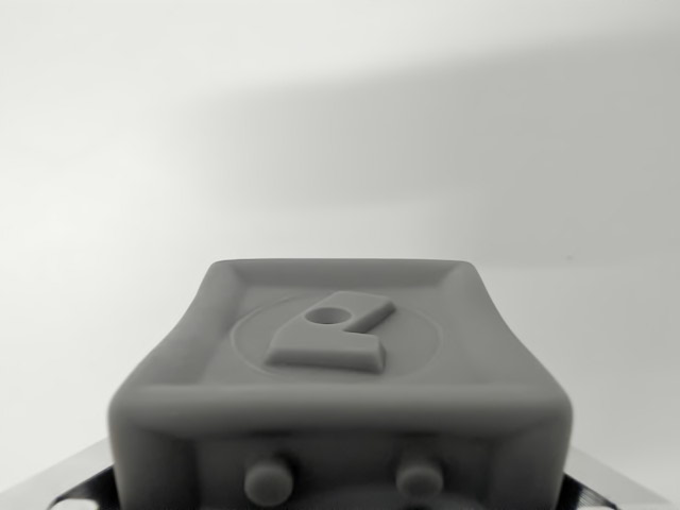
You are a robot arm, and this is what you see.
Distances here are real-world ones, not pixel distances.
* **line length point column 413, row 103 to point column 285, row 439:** 15.0 cm
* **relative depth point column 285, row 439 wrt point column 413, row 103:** -12.4 cm
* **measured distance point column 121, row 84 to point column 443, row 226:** 12.7 cm
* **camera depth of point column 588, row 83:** 19.0 cm
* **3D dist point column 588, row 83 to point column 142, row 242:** 17.2 cm
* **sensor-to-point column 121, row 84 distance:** 19.0 cm
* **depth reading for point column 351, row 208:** 20.2 cm
